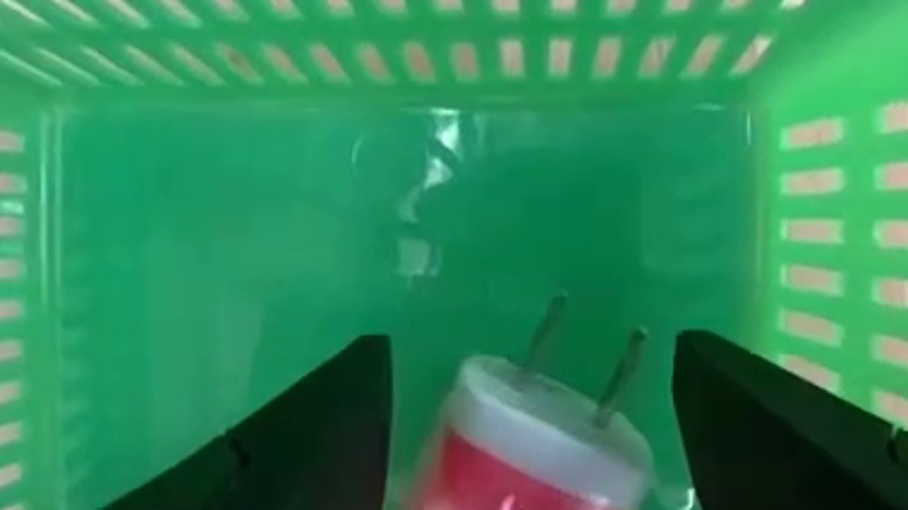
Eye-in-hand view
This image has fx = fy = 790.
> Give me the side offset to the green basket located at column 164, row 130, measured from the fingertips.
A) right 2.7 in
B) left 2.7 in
B)
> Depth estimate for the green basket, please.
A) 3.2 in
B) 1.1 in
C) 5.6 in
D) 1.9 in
C)
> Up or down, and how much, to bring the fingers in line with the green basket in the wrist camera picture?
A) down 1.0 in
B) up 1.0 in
B)
